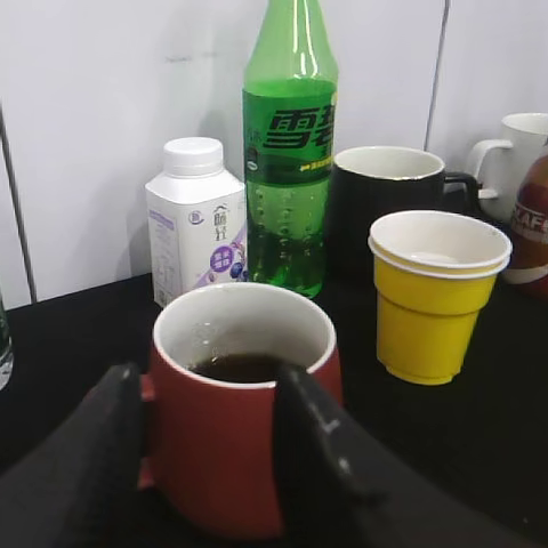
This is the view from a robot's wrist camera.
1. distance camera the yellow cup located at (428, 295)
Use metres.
The yellow cup located at (428, 295) appears at a camera distance of 0.300 metres.
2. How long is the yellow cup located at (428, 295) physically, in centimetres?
Measured end to end, the yellow cup located at (428, 295) is approximately 10.2 centimetres.
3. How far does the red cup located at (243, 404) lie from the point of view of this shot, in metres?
From the viewpoint of this photo, the red cup located at (243, 404) is 0.214 metres away.
